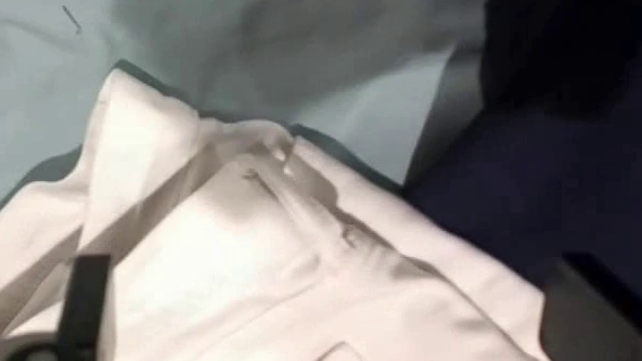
Prompt: I want to know how far the folded white garment at (x=246, y=304) is from the camera.
Response: 31.7 cm.

Prompt: What's the range from the camera to the spot at (x=324, y=190)?
Response: 32.8 cm.

Prompt: Checking: how far is the spot at (x=102, y=232) from my camera right now?
Response: 32.6 cm.

Prompt: how far is it the spot at (x=324, y=190) to the folded white garment at (x=246, y=304)
Response: 5.6 cm.

Prompt: Report the depth value at the spot at (x=323, y=261).
Response: 30.8 cm.

